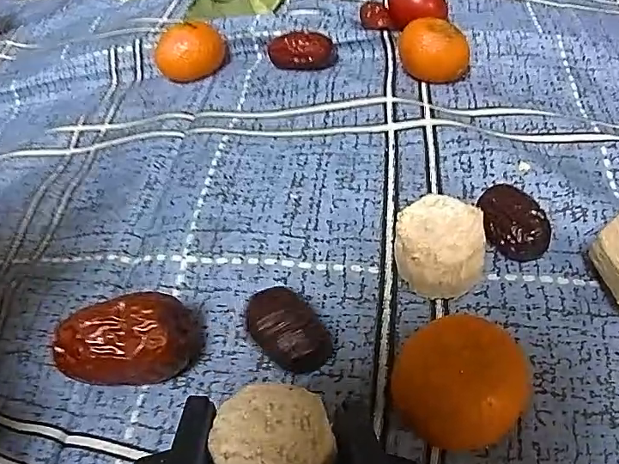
### If this photo were rotated 90 degrees counterclockwise, would the big red date at 128,341 end up nearer the top or bottom?
bottom

### In the camera view, does sliding the big red date at 128,341 toward the dark date at 288,330 mean moving it left or right?
right

